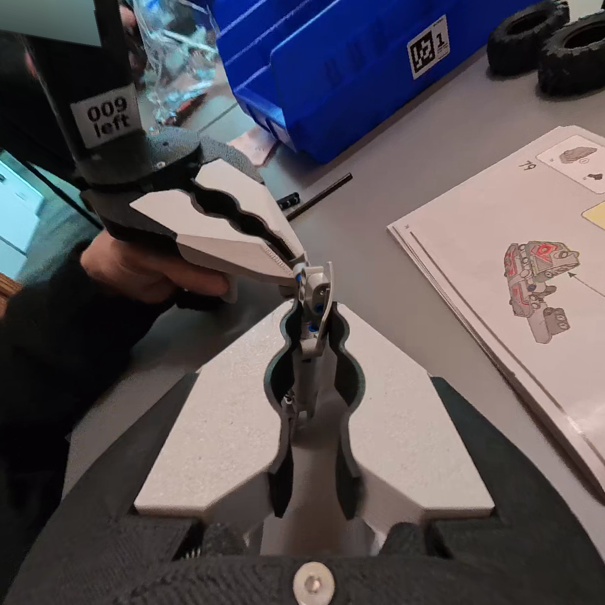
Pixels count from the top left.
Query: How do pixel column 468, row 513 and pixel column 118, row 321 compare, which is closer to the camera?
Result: pixel column 468, row 513
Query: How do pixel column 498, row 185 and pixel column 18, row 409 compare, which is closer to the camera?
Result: pixel column 498, row 185
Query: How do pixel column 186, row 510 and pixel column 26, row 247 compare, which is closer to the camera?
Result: pixel column 186, row 510
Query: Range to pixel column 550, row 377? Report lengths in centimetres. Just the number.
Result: 14.0
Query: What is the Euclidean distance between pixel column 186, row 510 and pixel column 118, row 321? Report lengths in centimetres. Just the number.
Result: 26.0
